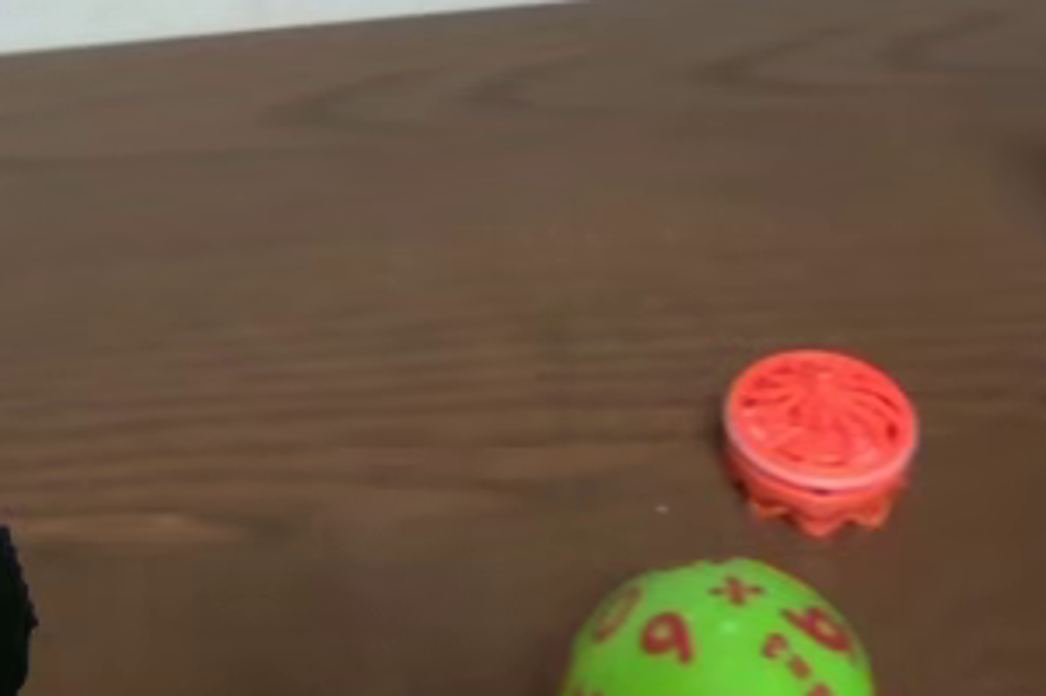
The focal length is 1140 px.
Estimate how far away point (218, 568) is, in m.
0.306
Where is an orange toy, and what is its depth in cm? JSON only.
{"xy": [820, 421], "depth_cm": 31.3}
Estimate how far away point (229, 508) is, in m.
0.323
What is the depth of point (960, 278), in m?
0.398
